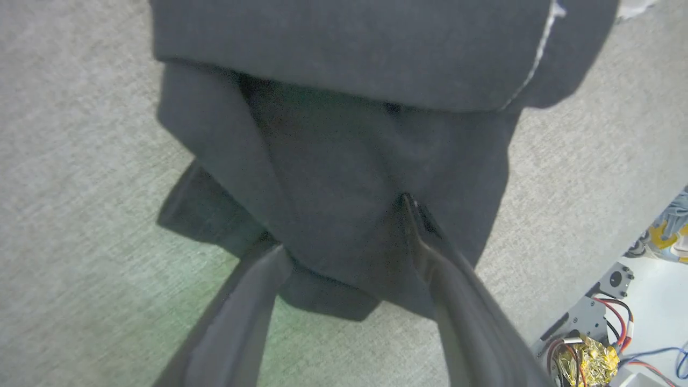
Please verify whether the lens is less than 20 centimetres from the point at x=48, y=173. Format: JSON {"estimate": true}
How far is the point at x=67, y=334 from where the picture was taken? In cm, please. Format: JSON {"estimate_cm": 8.2}
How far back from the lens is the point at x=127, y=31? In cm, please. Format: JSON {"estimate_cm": 7.9}
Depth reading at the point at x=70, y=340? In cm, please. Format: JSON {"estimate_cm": 8.2}
